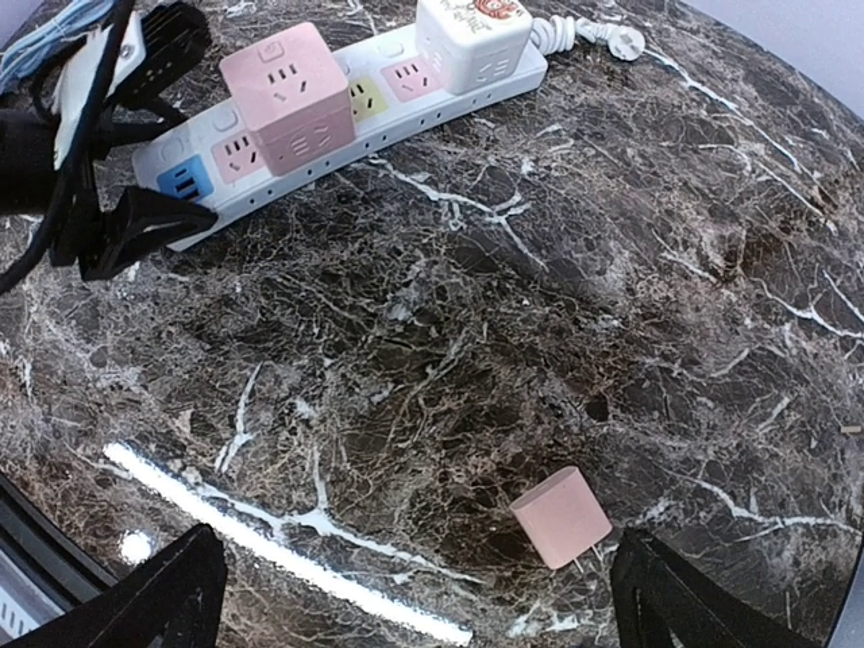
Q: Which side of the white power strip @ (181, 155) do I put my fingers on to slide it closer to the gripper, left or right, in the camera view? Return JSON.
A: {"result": "left"}
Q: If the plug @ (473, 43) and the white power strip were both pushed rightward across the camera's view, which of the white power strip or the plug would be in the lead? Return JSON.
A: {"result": "the plug"}
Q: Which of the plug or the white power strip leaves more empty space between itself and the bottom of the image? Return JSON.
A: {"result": "the plug"}
